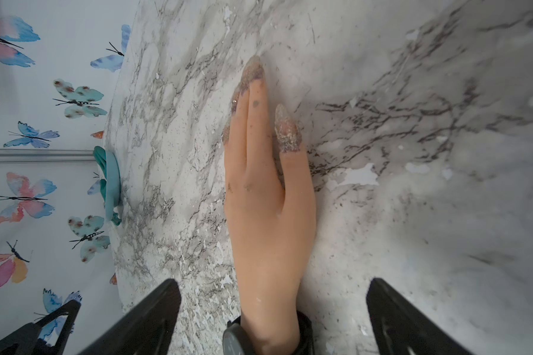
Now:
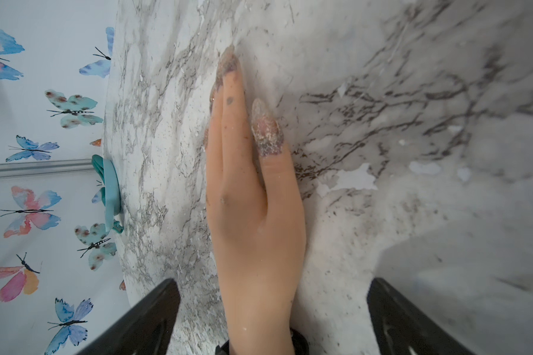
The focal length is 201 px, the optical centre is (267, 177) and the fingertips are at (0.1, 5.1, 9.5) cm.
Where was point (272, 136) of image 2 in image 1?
[293, 136]
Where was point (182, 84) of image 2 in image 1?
[201, 85]
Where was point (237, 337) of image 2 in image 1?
[251, 308]
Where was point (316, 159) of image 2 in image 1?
[327, 158]
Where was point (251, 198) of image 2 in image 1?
[271, 188]
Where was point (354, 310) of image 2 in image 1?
[353, 288]
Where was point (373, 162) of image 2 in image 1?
[376, 163]
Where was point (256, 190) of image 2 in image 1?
[276, 181]
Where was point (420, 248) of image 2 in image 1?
[411, 233]
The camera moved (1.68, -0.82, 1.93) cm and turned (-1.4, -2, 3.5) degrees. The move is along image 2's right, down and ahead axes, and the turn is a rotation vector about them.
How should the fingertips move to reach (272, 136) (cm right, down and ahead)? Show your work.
Same point in image 1: (293, 136)
Lens distortion: small
Corrected for the turn = (293, 136) rotated by (1.4, 2, -3.5) degrees = (298, 129)
Parallax in x = 298 - 272 = 26 px
Pixels from centre = 298 - 267 = 31 px
Depth = (focal length * move right - pixels from centre * move ahead) / parallax = (201 * 1.68 - 31 * 1.93) / 26 = (337.68 - 59.83) / 26 = 277.85 / 26 = 10.7 cm
Right of the camera = (x - centre x) * depth / focal length = (272 - 267) * 10.7 / 201 = 0.3 cm
Down from the camera = (y - centre y) * depth / focal length = (136 - 177) * 10.7 / 201 = -2.2 cm
From the fingertips = (right, down, depth) - fingertips = (0.3, -2.2, 10.7) - (0.1, 5.1, 9.5) = (0.2, -7.3, 1.2) cm
Is that point where the fingertips would close? no
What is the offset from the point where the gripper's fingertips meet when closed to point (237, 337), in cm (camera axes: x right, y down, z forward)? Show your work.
Same point in image 1: (251, 308)
Lens distortion: small
Corrected for the turn = (251, 308) rotated by (1.4, 2, -3.5) degrees = (266, 301)
Parallax in y = 301 - 337 = -36 px
Pixels from centre = 301 - 177 = 124 px
Depth = (focal length * move down - pixels from centre * move ahead) / parallax = (201 * (-0.82) - 124 * 1.93) / (-36) = (-164.82 - 239.32) / (-36) = -404.14 / (-36) = 11.2 cm
Right of the camera ≈ -1.7 cm
Down from the camera ≈ 8.3 cm
From the fingertips = (right, down, depth) - fingertips = (-1.7, 8.3, 11.2) - (0.1, 5.1, 9.5) = (-1.8, 3.2, 1.7) cm
Is that point where the fingertips would close? no
